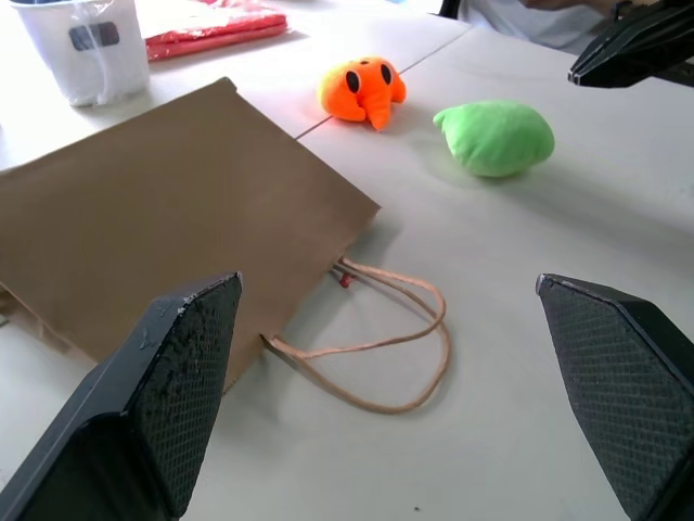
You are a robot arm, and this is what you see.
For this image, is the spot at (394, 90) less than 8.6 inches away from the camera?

no

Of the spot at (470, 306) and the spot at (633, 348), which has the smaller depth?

the spot at (633, 348)

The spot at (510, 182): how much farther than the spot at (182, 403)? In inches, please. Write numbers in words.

twelve inches

